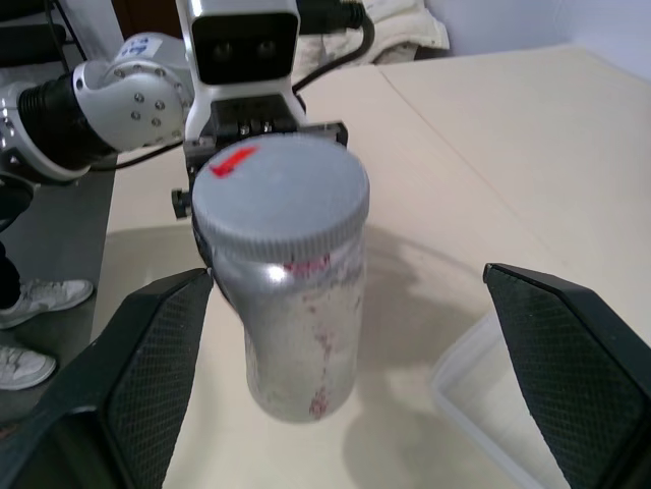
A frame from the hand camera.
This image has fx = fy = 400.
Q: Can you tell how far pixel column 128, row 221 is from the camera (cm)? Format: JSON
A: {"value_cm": 38.7}
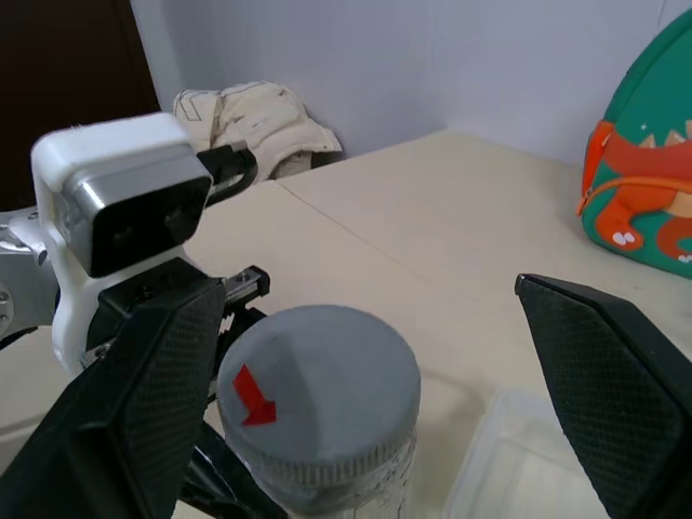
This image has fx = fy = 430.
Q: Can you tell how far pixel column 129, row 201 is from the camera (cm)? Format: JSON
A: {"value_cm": 12.1}
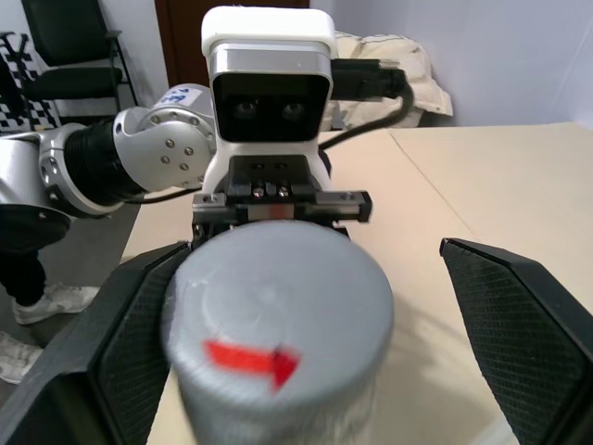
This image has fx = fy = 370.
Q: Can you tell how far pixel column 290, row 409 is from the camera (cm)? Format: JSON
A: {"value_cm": 6.1}
